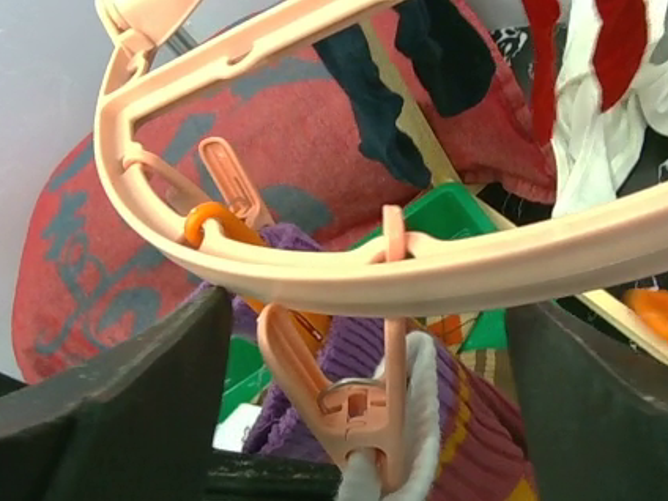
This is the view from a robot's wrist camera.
Prompt: Tell me how far into the scene the surface at (x=578, y=161) sits, measured from the camera. Report lengths in millimeters. Number only.
Response: 541

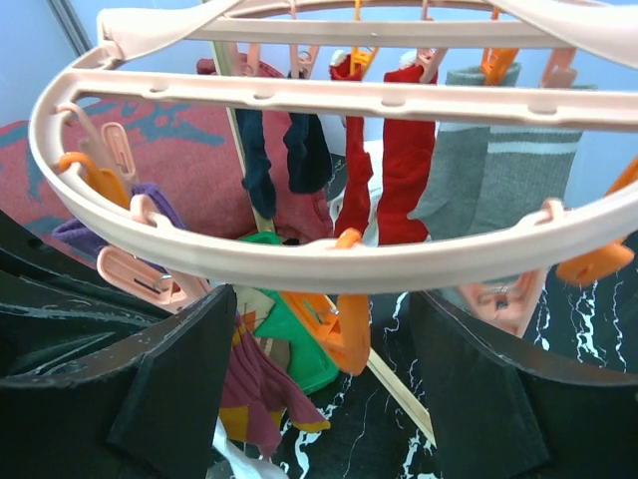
Prompt: Tell me how far into the scene the surface at (x=298, y=282) sits, measured from the camera. Report lengths in millimeters. Number only.
Response: 116

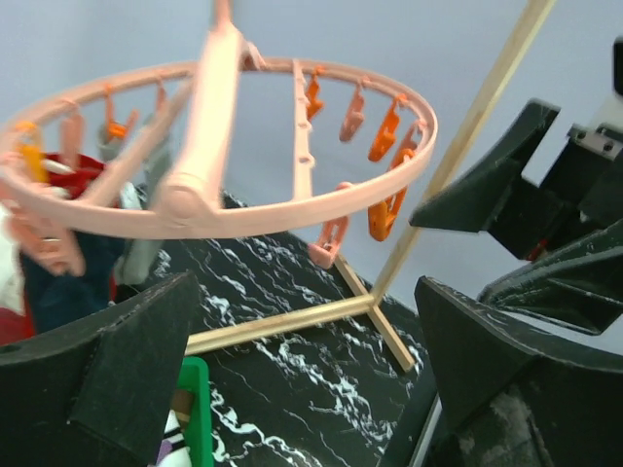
Prompt: Tell me how far into the scene the surface at (x=468, y=407) sits, measured from the camera. Report lengths in millimeters. Number only.
Response: 103

